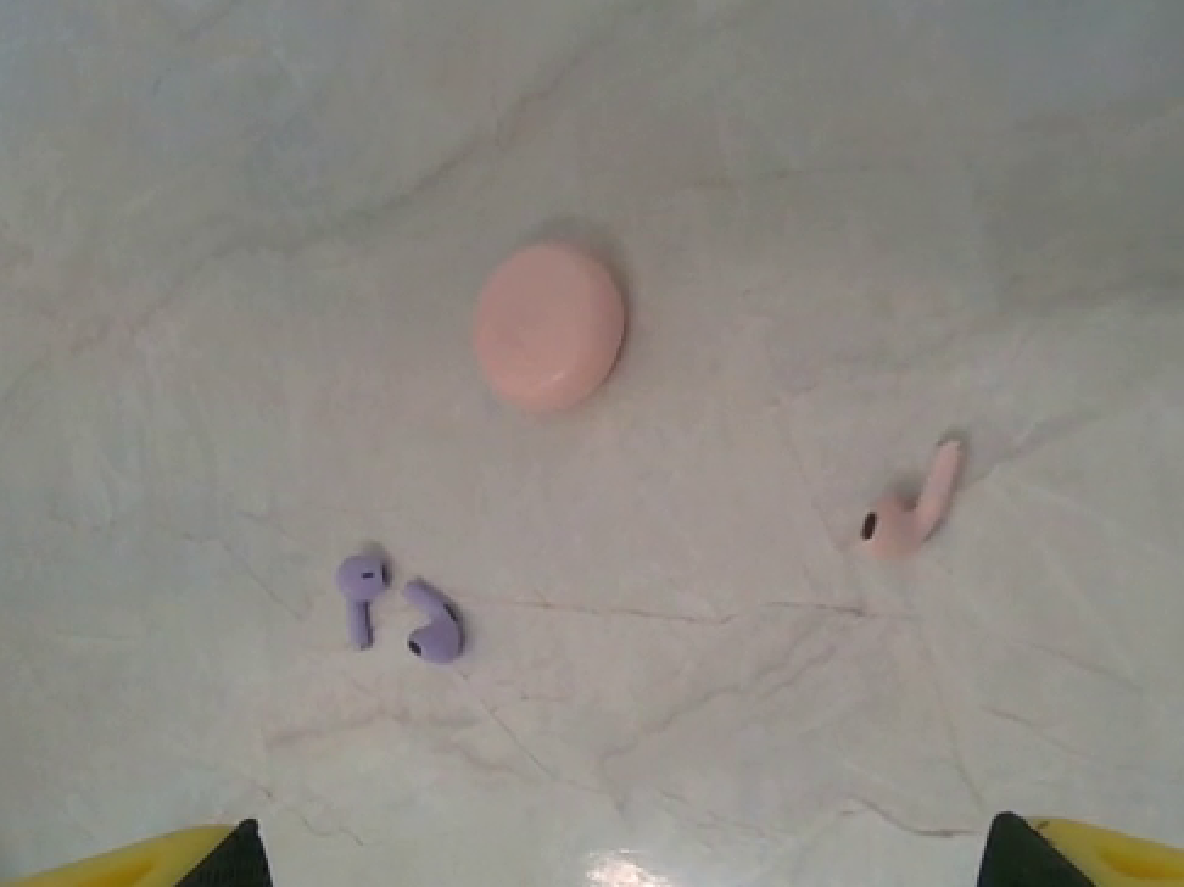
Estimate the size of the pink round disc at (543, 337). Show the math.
Physical span ~ 4.8 cm
Edge pixels: (511, 401), (588, 248)
Span in pixels = sqrt((588 - 511)**2 + (401 - 248)**2) = 171 px
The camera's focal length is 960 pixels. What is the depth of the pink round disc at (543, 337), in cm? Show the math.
Distance = focal length * physical span / span in pixels = 960 * 4.8 / 171 = 26.9 cm
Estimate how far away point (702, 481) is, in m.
0.260
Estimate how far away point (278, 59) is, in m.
0.379
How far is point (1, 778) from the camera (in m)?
0.470
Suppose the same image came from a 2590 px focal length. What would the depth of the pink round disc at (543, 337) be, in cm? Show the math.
Distance = focal length * physical span / span in pixels = 2590 * 4.8 / 171 = 72.7 cm
